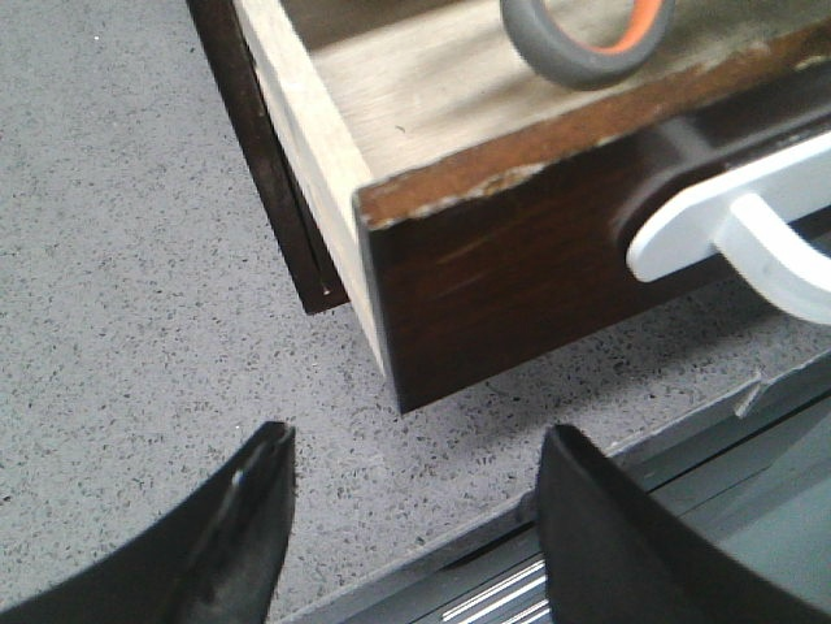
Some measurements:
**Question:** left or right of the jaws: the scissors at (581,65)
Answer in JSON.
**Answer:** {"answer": "right"}

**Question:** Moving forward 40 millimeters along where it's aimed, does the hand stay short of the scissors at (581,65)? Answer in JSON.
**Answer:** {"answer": true}

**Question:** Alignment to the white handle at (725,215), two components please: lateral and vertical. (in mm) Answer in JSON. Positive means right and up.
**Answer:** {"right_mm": 66, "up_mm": 38}

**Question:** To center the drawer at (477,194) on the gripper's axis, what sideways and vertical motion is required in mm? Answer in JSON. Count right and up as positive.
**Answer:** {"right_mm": 10, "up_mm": 50}

